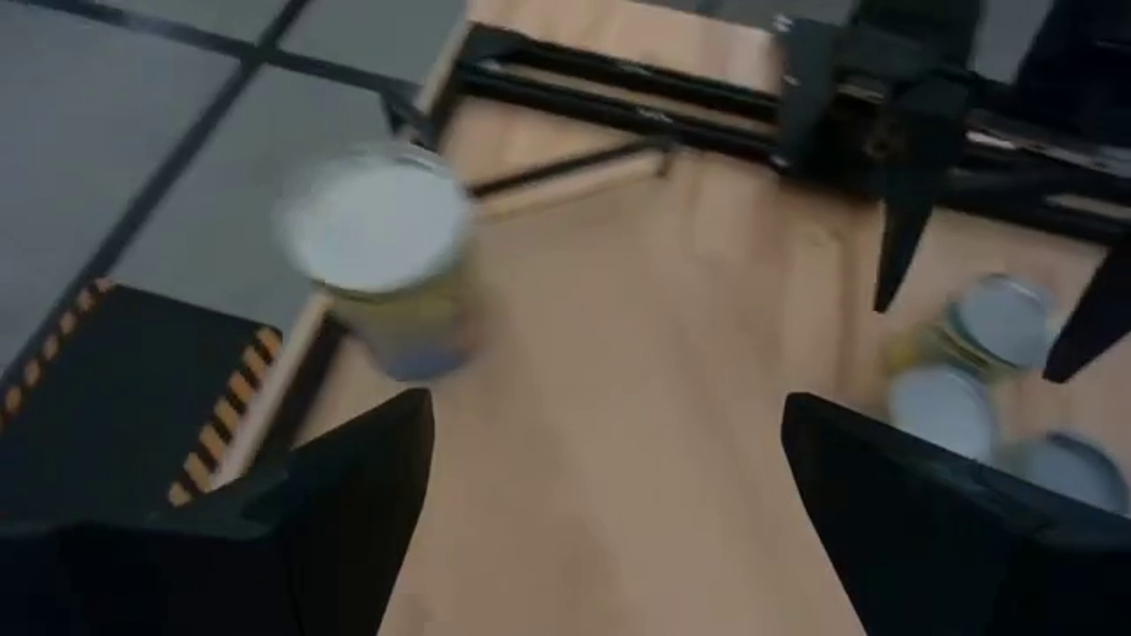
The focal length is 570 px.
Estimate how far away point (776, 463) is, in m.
0.278
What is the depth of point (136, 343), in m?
1.283
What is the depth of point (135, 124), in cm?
156.1
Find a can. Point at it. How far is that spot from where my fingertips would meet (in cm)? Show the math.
Where the fingertips would meet: at (622, 424), depth ≈ 11.0 cm
Can: at (375, 223), depth ≈ 21.0 cm
Forward = object depth - fingertip depth = 21.0 - 11.0 = 10.0 cm
Right of the fingertips ≈ -8.1 cm
Down from the fingertips ≈ -5.6 cm
Straight-line distance = √(forward² + right² + down²) = √(10.0² + (-8.1)² + (-5.6)²) = 14.0 cm
